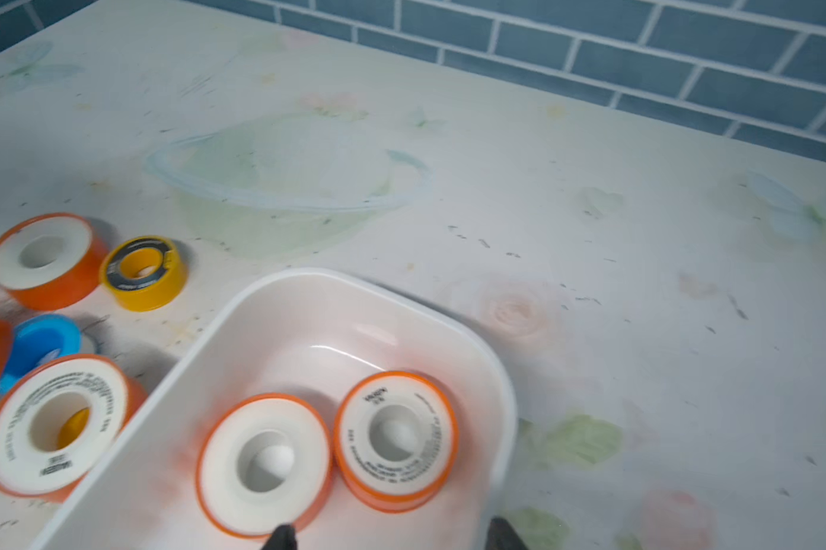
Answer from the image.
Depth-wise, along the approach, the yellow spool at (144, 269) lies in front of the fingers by 0.236 m.
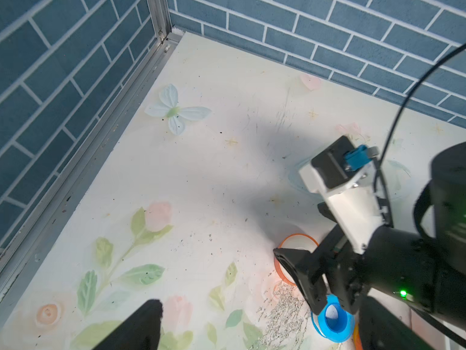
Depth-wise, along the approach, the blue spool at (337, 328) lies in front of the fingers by 0.110 m.
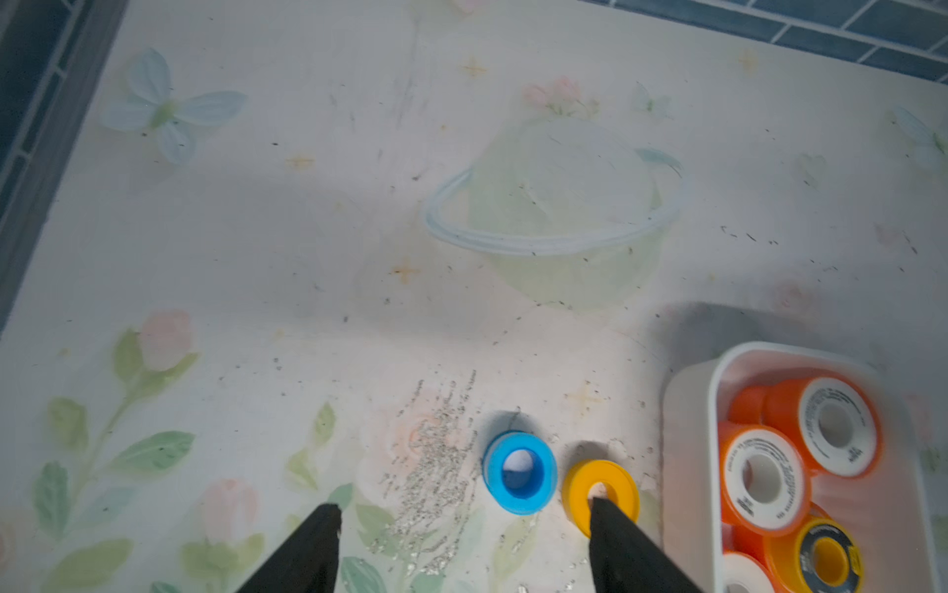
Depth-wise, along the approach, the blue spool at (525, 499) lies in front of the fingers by 0.101 m.
